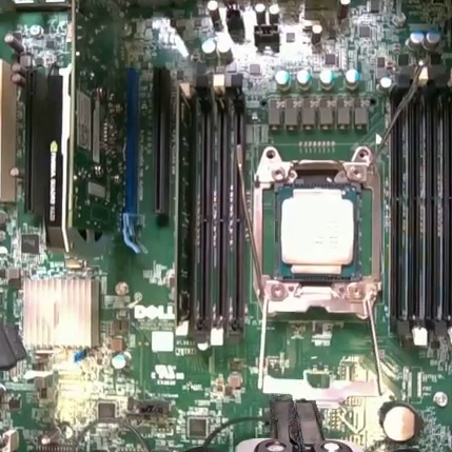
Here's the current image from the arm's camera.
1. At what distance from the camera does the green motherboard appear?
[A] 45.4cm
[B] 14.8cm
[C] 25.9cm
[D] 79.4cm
C
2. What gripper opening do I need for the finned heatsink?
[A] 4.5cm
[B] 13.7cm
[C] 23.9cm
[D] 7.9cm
A
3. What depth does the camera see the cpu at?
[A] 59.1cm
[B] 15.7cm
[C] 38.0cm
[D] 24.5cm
D
